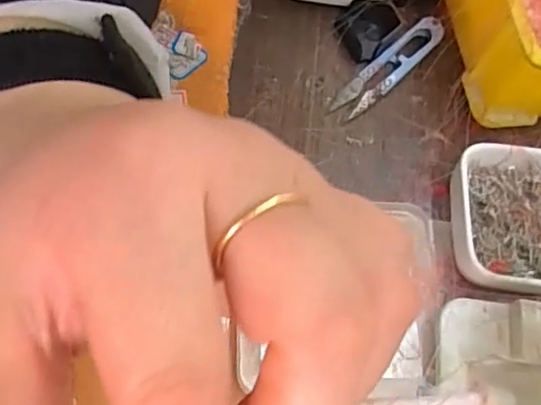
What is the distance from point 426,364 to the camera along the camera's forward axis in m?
0.315

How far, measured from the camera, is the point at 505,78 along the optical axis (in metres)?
0.368

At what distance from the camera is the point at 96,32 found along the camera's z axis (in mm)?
192

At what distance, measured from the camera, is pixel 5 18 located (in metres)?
0.180

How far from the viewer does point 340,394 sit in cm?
10.2

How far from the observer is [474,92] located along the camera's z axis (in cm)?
38.0

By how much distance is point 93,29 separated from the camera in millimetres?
191

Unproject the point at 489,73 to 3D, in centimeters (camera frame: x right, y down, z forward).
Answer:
(13.0, -7.6, 36.8)

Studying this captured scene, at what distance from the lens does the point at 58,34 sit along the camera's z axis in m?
0.187

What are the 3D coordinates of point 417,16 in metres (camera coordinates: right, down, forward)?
(0.098, -0.124, 0.413)

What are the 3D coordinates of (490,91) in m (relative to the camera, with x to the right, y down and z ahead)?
(0.134, -0.067, 0.377)

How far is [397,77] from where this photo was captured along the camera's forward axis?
39.8 cm
